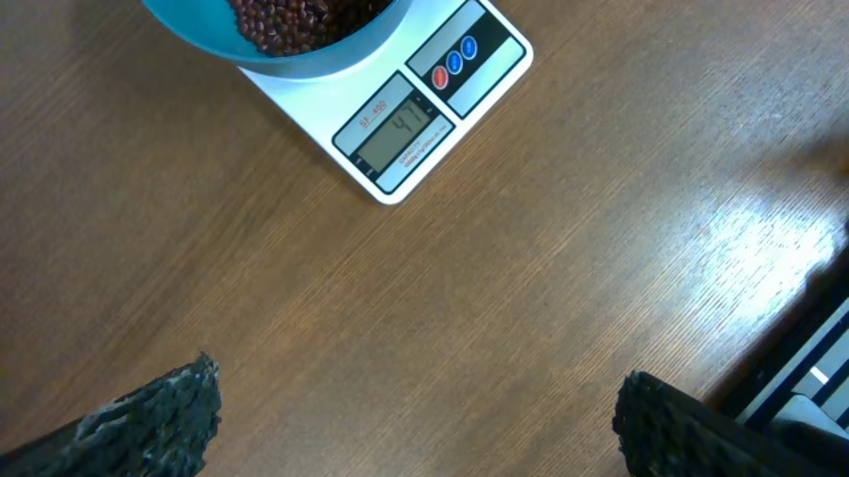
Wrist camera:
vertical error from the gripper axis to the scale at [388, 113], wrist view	2.0 centimeters up
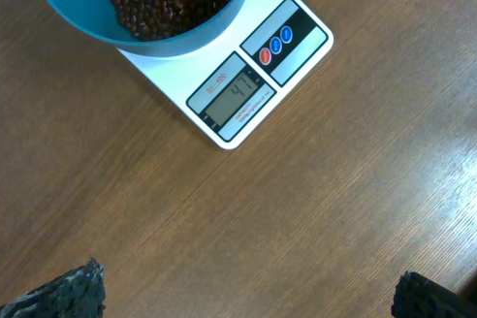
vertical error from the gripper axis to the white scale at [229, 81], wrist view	2.1 centimeters up
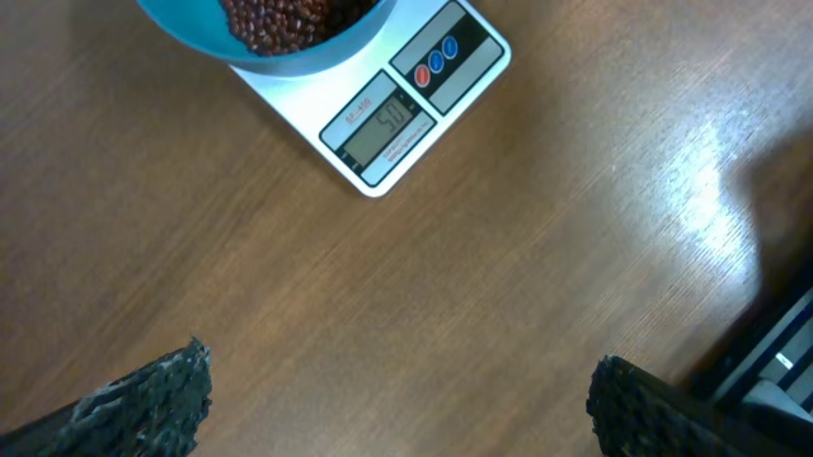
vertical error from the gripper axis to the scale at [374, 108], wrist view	2.0 centimeters up
